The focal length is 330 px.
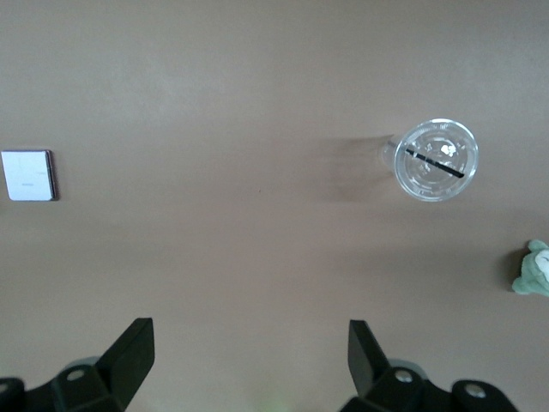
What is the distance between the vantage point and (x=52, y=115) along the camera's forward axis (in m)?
0.549

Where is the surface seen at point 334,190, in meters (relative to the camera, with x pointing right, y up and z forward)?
(0.097, 0.027, 0.553)

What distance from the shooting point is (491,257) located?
56.5cm

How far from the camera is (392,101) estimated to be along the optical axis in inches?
20.31

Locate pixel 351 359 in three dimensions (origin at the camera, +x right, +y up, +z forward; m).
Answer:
(0.032, -0.066, 0.143)

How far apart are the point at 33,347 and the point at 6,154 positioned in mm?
384

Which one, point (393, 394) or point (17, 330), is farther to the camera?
point (17, 330)

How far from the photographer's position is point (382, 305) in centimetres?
59.6

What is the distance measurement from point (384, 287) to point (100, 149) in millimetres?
547

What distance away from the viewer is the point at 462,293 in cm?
58.3

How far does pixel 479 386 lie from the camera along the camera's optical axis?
0.096 m

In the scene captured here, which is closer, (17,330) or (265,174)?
(265,174)

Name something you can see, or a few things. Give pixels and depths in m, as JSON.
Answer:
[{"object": "phone", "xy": [27, 176], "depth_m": 0.559}]

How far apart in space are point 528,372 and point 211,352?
1.949ft

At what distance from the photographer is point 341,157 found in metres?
0.539

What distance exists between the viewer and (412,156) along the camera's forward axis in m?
0.404

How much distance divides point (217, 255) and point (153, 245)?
0.117 metres

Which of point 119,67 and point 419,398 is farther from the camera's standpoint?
point 119,67
